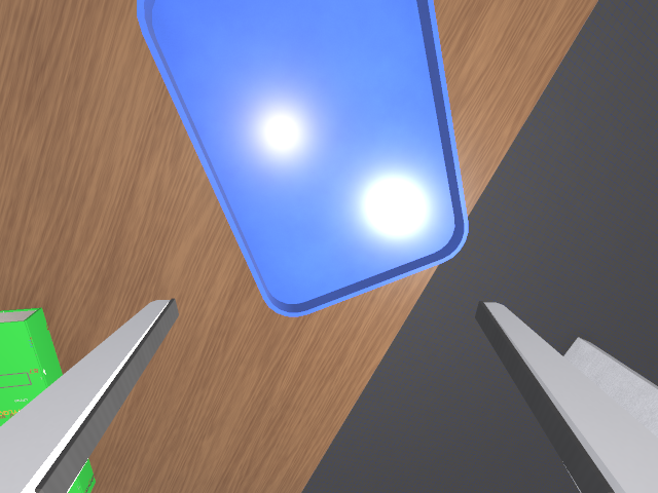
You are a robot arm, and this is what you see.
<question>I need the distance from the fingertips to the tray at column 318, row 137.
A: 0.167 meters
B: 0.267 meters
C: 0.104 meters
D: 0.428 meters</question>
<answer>B</answer>
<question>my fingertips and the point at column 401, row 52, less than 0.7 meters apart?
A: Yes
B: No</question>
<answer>A</answer>
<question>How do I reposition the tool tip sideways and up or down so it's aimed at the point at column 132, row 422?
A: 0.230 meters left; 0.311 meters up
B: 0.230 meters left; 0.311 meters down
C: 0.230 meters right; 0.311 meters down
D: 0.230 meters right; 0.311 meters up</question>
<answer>B</answer>
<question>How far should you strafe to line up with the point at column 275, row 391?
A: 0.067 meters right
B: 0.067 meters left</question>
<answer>B</answer>
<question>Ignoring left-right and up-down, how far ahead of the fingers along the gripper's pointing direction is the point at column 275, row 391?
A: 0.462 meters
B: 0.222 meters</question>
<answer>B</answer>
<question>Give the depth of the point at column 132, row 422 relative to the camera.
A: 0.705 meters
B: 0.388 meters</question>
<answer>B</answer>
